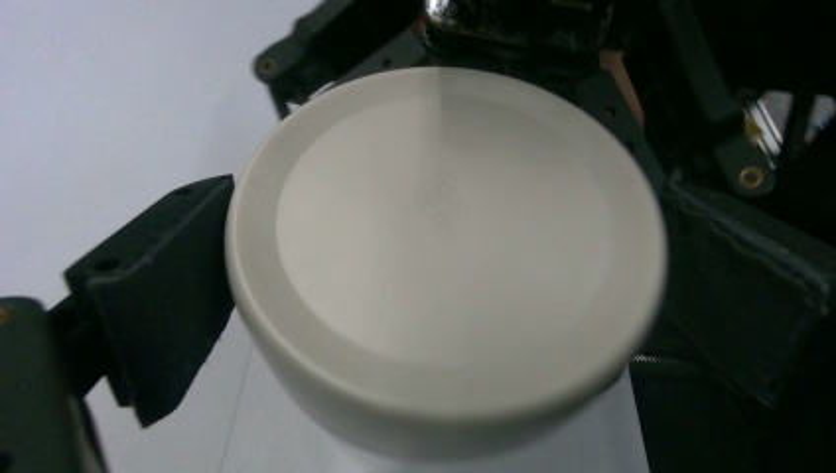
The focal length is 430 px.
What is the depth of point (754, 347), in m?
0.070
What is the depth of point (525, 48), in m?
0.098
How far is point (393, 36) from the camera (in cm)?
13.6
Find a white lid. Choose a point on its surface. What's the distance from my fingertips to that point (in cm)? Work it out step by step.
Where the fingertips would meet: at (437, 218), depth ≈ 10.8 cm
White lid: at (444, 235), depth ≈ 8.2 cm
Forward = object depth - fingertip depth = 8.2 - 10.8 = -2.6 cm
Right of the fingertips ≈ 0.0 cm
Down from the fingertips ≈ 0.4 cm
Total distance = √(forward² + right² + down²) = √((-2.6)² + 0.0² + 0.4²) = 2.6 cm
